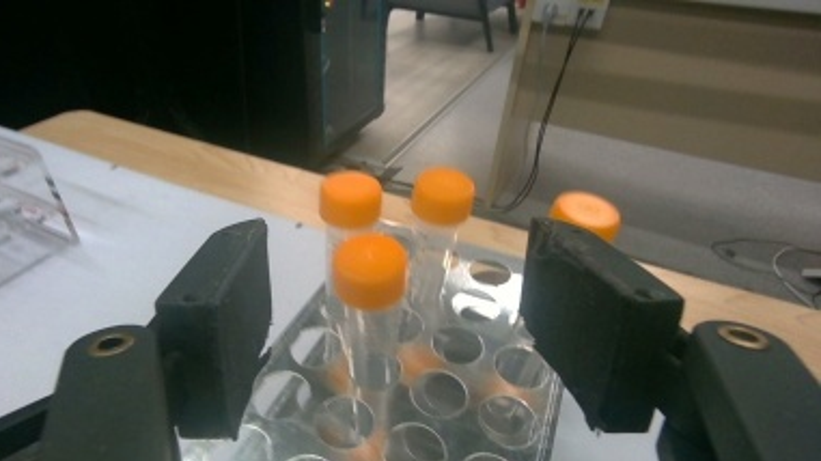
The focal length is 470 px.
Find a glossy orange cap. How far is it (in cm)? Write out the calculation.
Position in the image: (350, 188)
Endpoints: (319, 199), (380, 199)
Apparent size = 380 − 319 = 61 px
True size ≈ 2.0 cm
Depth = focal length × true size / apparent size = 470 × 2.0 / 61 = 15.4 cm
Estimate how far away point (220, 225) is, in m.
0.36
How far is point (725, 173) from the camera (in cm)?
183.0
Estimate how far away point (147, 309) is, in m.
0.29
